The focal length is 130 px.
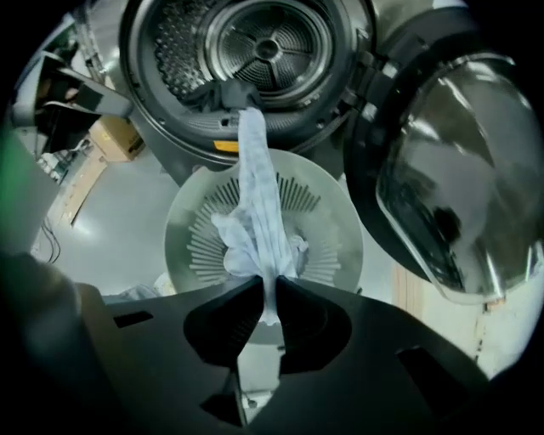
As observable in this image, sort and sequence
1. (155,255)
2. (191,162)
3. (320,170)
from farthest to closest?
1. (155,255)
2. (191,162)
3. (320,170)

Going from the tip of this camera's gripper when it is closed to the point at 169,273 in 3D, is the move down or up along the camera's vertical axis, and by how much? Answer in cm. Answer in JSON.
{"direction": "down", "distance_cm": 3.5}

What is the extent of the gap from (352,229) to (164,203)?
0.735 meters

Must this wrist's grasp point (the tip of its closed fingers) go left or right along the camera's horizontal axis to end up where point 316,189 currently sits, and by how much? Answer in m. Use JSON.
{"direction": "right", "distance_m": 0.111}

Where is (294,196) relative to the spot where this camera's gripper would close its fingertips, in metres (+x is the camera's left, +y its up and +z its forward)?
(-0.071, 0.105, 0.249)

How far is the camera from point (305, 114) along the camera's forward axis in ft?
0.702

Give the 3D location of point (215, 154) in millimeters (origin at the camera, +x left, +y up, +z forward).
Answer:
(151, 165, 311)

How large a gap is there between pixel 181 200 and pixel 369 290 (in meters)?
0.553

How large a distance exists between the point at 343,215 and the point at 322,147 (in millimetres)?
155

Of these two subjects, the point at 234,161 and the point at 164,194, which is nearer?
the point at 234,161

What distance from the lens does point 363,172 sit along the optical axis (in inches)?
7.12

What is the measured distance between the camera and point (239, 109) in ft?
0.922

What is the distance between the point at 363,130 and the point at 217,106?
0.376 metres

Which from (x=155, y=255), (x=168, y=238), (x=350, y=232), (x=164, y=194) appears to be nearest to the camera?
(x=168, y=238)

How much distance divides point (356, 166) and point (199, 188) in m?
0.306

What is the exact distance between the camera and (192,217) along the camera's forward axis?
0.809ft

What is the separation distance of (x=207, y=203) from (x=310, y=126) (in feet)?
0.932

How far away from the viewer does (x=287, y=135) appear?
25.5 cm

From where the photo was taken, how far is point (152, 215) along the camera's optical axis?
0.487 m

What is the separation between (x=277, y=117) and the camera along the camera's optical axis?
0.829 ft

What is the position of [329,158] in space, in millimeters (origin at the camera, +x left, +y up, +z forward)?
(-138, 136, 277)

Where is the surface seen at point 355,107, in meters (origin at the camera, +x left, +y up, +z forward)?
(-0.129, 0.166, 0.141)

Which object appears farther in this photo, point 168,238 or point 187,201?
point 187,201

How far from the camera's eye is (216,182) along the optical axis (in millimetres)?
287

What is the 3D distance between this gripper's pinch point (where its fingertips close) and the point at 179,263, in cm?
17.8

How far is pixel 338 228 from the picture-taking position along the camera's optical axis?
24.9 centimetres

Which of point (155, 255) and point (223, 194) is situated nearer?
point (223, 194)
